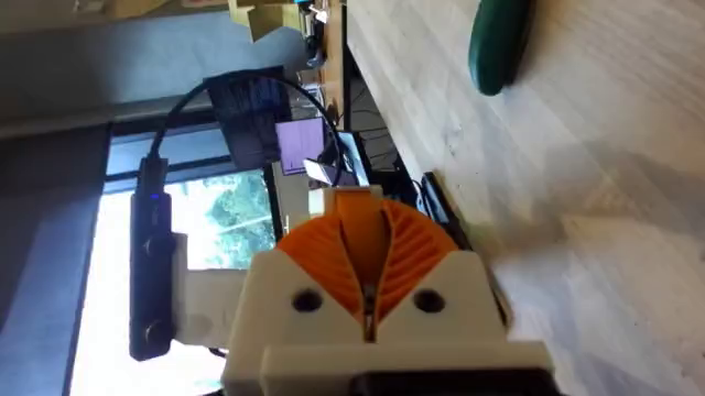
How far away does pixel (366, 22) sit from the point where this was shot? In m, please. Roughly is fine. 0.7 m
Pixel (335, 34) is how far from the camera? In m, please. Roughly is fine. 1.5 m
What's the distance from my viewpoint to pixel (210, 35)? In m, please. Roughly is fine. 2.9 m
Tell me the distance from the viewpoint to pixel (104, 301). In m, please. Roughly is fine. 2.6 m
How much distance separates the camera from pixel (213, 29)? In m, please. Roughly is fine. 2.9 m
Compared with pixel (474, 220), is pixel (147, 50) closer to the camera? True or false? False
